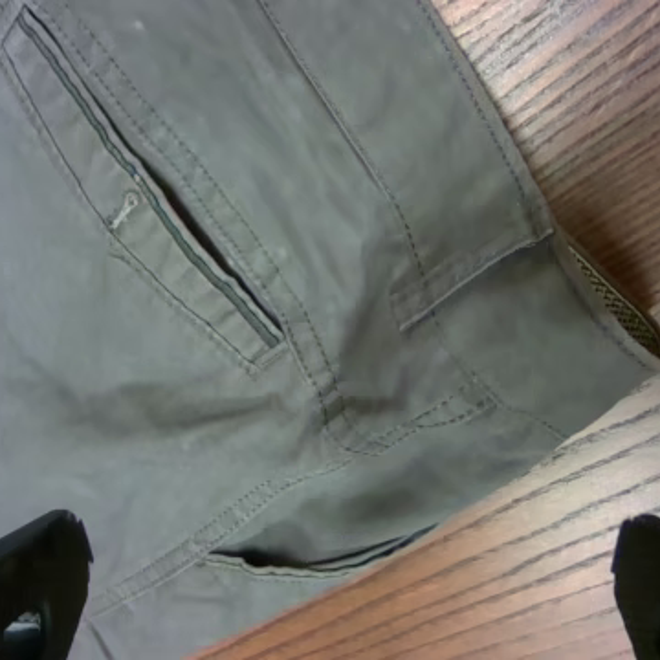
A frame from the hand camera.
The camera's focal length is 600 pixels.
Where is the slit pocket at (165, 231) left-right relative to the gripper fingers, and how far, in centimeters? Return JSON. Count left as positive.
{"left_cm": 6.5}

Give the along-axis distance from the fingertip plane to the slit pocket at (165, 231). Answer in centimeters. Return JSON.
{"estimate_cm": 12.9}

